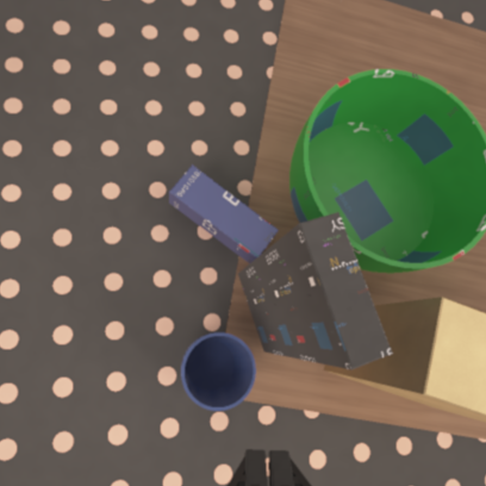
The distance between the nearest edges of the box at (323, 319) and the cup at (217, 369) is 0.021 m.
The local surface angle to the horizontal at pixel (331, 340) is 90 deg.
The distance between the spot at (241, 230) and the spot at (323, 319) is 0.151 m.
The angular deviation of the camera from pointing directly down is 16 deg.
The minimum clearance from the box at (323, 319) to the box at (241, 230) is 0.004 m.
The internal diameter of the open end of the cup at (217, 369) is 0.048 m.
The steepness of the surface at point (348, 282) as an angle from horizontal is 0 deg.
